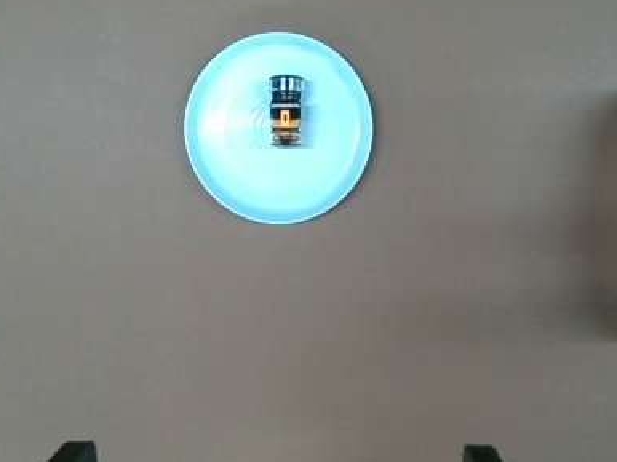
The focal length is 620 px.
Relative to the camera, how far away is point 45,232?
0.650 metres

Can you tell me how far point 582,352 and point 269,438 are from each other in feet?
1.132

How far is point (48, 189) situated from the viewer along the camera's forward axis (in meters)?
0.645

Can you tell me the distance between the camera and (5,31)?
62.8cm

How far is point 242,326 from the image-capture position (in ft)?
2.143

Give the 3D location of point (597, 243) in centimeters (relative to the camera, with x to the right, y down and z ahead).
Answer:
(29.5, 1.3, 62.6)

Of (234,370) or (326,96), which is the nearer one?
(326,96)

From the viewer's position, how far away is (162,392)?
665 millimetres

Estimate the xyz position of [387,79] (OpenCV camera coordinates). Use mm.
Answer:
(79, -151, 618)

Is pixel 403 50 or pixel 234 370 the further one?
pixel 234 370

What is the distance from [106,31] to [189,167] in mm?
157

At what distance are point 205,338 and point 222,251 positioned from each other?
9.5cm

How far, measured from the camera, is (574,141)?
0.616 m

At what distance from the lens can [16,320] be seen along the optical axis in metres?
0.662

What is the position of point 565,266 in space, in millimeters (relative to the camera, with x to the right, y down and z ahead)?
(264, 36, 631)

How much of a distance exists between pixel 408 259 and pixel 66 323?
0.368m

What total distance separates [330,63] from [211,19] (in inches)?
4.96

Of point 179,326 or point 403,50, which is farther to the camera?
point 179,326

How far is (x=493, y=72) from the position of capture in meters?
0.612

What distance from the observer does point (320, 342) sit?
0.651 metres

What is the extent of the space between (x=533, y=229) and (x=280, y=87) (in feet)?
0.956
